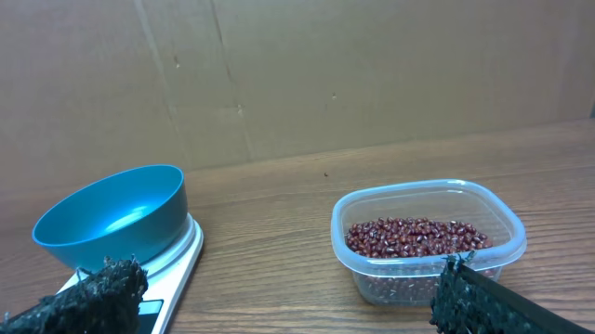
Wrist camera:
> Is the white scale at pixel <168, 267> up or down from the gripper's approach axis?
down
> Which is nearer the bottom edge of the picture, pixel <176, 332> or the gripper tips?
pixel <176, 332>
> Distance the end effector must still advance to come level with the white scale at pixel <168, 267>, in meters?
0.196 m
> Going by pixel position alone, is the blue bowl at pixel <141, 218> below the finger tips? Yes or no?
no
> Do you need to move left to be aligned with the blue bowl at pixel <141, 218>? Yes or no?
yes
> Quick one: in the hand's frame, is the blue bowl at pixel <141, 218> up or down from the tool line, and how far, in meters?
down by 0.106 m
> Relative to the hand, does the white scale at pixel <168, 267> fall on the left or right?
left
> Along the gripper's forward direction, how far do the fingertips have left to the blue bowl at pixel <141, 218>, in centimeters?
18.4 cm
